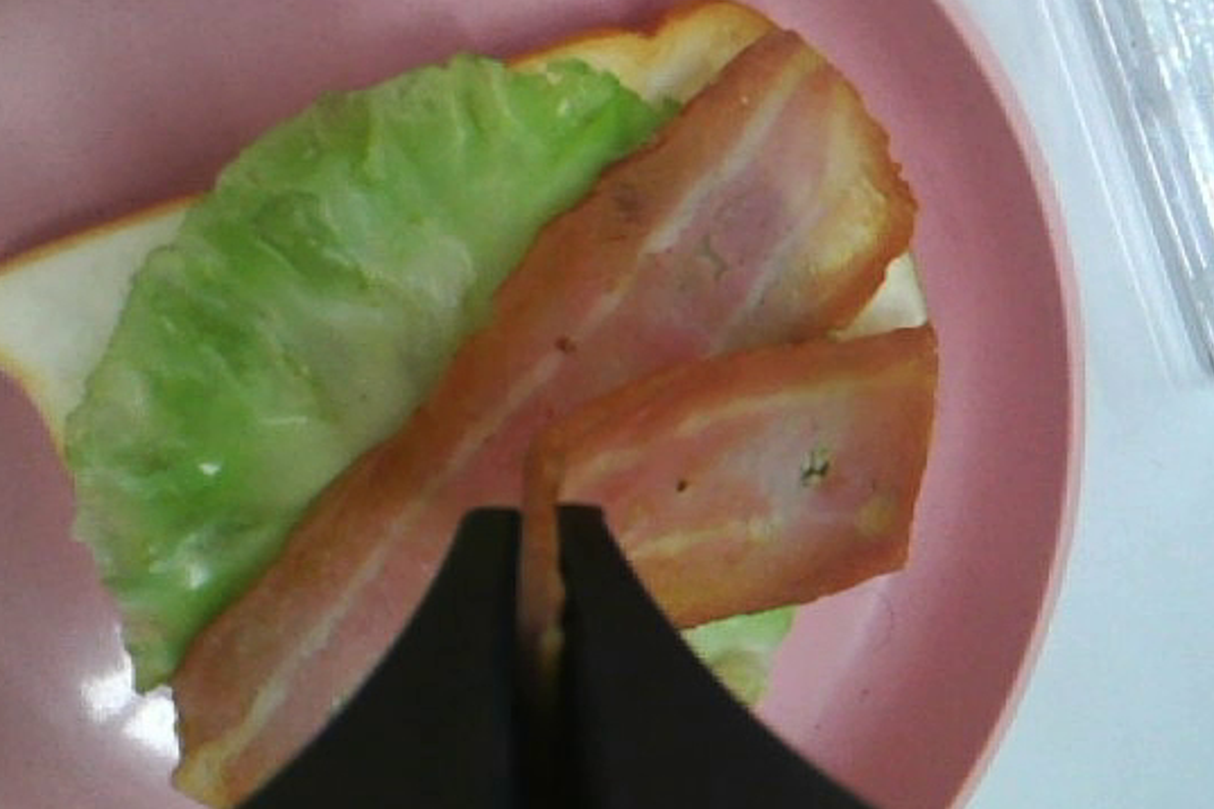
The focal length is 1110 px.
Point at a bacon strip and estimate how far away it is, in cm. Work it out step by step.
Pixel: (751, 229)
Edge pixels: (179, 726), (871, 120)
Span in the image = sqrt((871 - 179)^2 + (726 - 120)^2) = 920 px
Actual span ≈ 13.4 cm
Distance = focal length * actual span / span in the image = 1110 * 13.4 / 920 = 16.2 cm
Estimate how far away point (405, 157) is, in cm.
15.4
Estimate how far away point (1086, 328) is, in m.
0.239
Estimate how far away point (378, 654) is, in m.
0.157
